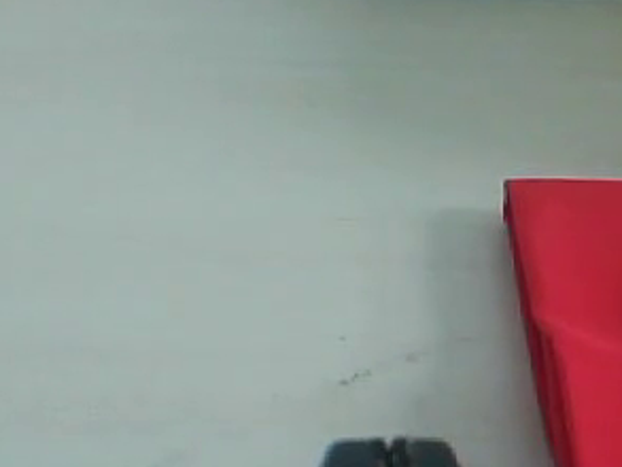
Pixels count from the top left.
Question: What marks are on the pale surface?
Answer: A few small dark specks

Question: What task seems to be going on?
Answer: It isn't clear, as the gripper is just over a pale surface and isn't visibly holding anything.

Question: Please report the distance between the lens and the pale table located at (30,243). Give it in m. Format: JSON
Answer: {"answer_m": 0.455}

Question: Say how far pixel (90,272) is from the pale table located at (30,243). Give it in m. Format: JSON
Answer: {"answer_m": 0.035}

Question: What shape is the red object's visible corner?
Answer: It is angular, with straight edges meeting at a corner.

